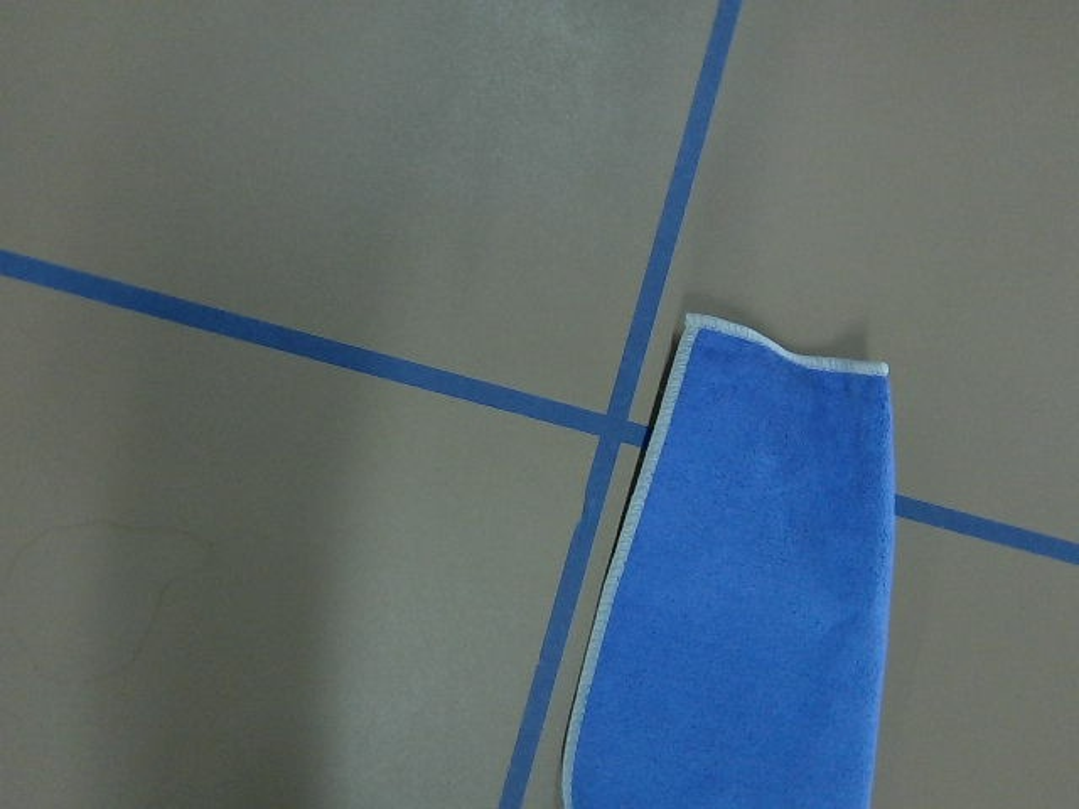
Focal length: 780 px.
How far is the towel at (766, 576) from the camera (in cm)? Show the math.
Physical span ≈ 13.3 cm
Edge pixels: (613, 559), (889, 590)
Span in the image = sqrt((889 - 613)^2 + (590 - 559)^2) = 278 px
Depth = focal length * physical span / span in the image = 780 * 13.3 / 278 = 37.3 cm
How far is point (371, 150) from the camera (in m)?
0.33
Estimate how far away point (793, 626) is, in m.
0.36
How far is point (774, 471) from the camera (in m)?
0.36
